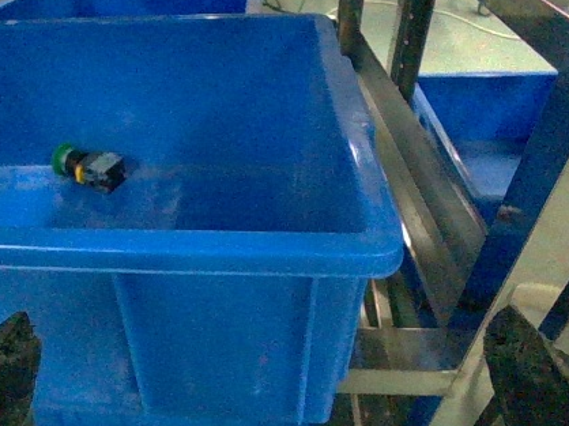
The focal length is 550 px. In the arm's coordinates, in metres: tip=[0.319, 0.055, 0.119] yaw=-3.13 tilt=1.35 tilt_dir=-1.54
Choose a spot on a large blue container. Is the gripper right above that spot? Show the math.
Large blue container: pixel (191, 298)
Where the gripper would land: below the image
Offset right in the image: about -0.034 m
Offset up in the image: about 0.115 m
Image right, in the arm's axes = (cos(yaw), sin(yaw)) = (cos(-3.13), sin(-3.13)) = (-1.000, -0.012)
Image up, in the arm's axes = (-sin(yaw), cos(yaw)) = (0.012, -1.000)
Move = offset right * image right + offset up * image up = -0.034 * (-1.000, -0.012) + 0.115 * (0.012, -1.000) = (0.035, -0.115) m
Goal = tip + move = (0.319, 0.055) + (0.035, -0.115) = (0.354, -0.060) m
Distance to move = sqrt(0.035^2 + (-0.115)^2) = 0.120 m
Lined up (within 0.02 m)? 0.120 >= 0.02, so no
